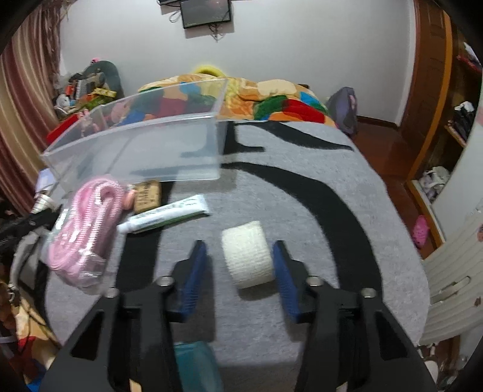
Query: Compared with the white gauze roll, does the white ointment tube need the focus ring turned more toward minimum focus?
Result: no
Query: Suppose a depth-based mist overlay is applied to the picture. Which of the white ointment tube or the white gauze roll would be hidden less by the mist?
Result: the white gauze roll
